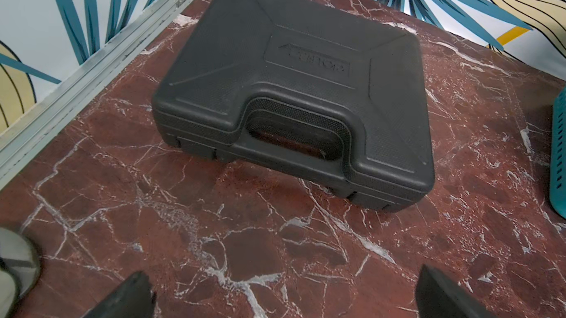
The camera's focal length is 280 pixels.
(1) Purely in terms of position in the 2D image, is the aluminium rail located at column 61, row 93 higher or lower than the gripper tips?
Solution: higher
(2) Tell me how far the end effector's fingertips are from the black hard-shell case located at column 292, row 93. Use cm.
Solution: 15.5 centimeters
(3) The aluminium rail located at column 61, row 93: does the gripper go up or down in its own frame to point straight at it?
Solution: down
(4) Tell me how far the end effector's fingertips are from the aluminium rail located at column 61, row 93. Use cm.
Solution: 34.2 centimeters
